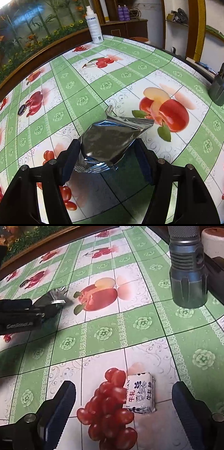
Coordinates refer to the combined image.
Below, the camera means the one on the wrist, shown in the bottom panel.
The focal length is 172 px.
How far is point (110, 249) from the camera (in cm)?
39.7
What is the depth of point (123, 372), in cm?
16.6
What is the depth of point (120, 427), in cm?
13.2
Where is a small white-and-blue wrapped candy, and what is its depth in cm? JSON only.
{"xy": [141, 393], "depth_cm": 13.2}
